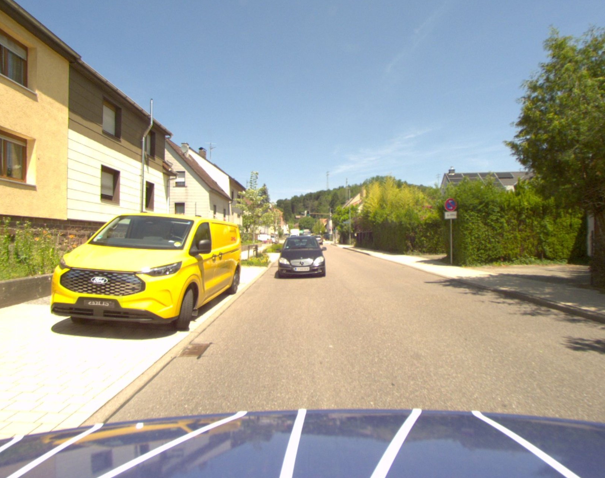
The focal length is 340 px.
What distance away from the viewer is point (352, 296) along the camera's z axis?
910 cm

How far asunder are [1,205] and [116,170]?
5.96 meters

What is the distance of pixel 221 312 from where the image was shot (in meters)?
7.58

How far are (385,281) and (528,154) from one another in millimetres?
5713

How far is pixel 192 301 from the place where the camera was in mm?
5922

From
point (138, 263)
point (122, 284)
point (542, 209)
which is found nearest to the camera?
point (122, 284)

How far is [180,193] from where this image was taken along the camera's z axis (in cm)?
3000

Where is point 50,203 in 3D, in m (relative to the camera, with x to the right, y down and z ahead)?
(-8.21, -1.16, 11.05)

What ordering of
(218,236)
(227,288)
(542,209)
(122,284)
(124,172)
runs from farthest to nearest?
(124,172)
(542,209)
(227,288)
(218,236)
(122,284)

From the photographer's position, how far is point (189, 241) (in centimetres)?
593

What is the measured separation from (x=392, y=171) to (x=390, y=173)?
0.22m

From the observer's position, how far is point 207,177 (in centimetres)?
3405

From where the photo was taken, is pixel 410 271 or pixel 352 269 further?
pixel 352 269

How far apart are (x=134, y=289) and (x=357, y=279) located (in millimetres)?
8864

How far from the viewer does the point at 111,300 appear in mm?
4794

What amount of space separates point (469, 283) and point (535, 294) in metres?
2.36

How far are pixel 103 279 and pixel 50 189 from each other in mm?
8594

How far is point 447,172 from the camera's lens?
38.3 metres

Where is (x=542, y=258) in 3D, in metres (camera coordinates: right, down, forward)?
(9.92, 0.79, 13.99)

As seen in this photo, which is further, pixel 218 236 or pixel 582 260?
pixel 582 260

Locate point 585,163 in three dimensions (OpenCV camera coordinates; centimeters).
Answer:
(672, -179, 806)

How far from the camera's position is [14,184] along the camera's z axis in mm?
10068
